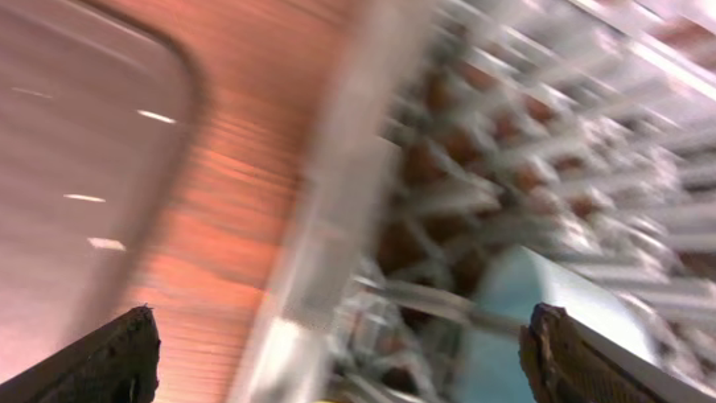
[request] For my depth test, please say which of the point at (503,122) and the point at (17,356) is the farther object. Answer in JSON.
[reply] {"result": "point at (503,122)"}
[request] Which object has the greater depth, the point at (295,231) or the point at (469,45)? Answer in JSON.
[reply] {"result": "point at (469,45)"}
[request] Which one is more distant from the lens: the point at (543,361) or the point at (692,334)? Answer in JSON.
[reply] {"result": "point at (692,334)"}
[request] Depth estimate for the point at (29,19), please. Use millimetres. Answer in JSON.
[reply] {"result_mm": 214}
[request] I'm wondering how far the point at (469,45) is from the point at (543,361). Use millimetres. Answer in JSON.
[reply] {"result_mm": 253}
